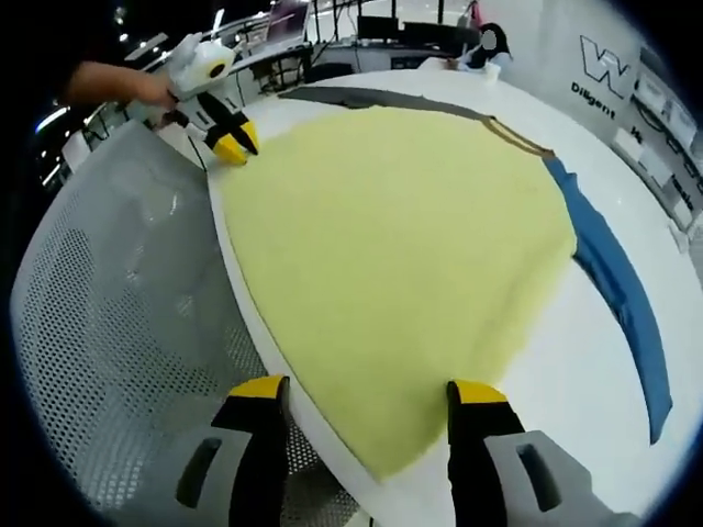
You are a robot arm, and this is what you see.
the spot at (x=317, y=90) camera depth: 0.406 meters
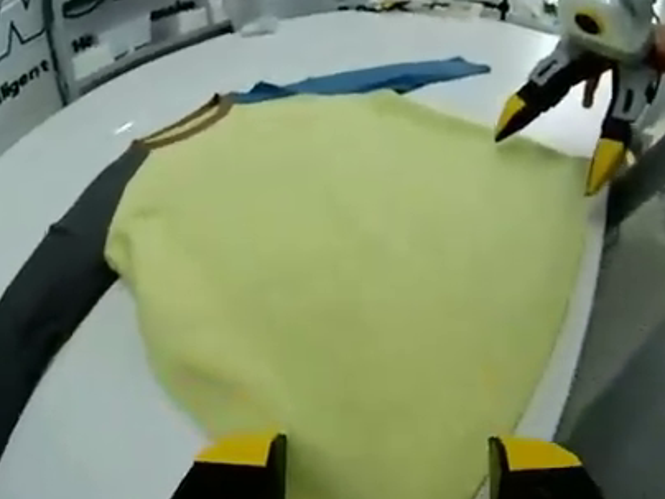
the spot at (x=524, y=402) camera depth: 0.127 meters
